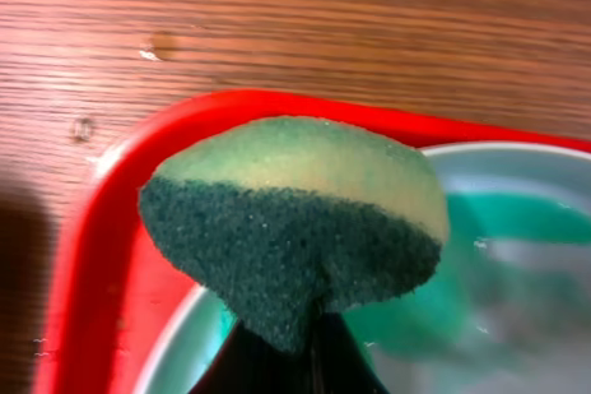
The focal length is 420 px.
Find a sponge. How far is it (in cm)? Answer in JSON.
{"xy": [293, 235], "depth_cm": 6.8}
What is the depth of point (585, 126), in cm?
12.8
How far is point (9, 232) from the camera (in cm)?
12.3
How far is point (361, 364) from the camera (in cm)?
6.3
